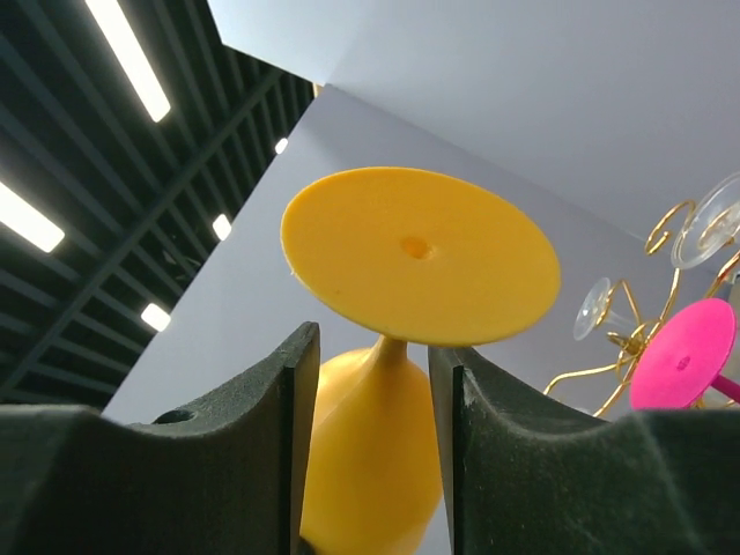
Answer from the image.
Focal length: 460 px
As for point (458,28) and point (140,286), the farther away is point (140,286).
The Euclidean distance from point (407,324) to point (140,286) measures 2.86 meters.
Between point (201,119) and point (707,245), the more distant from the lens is point (201,119).
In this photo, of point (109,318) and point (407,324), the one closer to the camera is point (407,324).
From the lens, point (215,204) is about 2.90 meters away.
